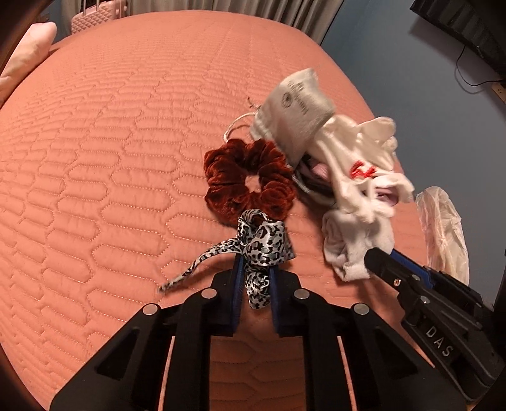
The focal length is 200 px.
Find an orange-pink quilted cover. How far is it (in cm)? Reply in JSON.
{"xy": [107, 131], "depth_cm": 15.8}
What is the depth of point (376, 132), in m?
0.144
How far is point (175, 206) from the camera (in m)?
0.146
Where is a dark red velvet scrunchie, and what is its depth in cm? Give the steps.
Location: (227, 166)
Edges: (209, 184), (291, 175)
Size in the image = sqrt((291 - 209)^2 + (184 - 175)^2) = 82 px
True size ≈ 6.6 cm
Distance = focal length * true size / size in the image = 200 * 6.6 / 82 = 16.1 cm
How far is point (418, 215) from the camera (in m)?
0.240
